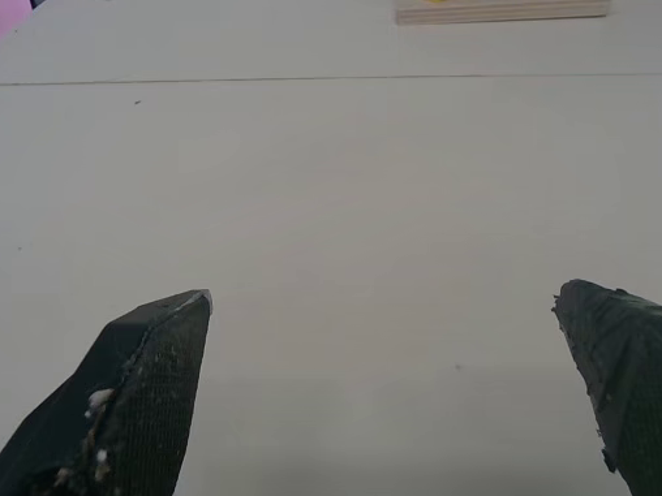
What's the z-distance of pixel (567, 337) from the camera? 3.9 inches
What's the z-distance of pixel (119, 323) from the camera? 3.1 inches
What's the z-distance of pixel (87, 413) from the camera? 2.5 inches
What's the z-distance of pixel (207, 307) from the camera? 4.0 inches
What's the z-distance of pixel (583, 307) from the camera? 3.7 inches
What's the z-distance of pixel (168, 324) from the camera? 3.2 inches
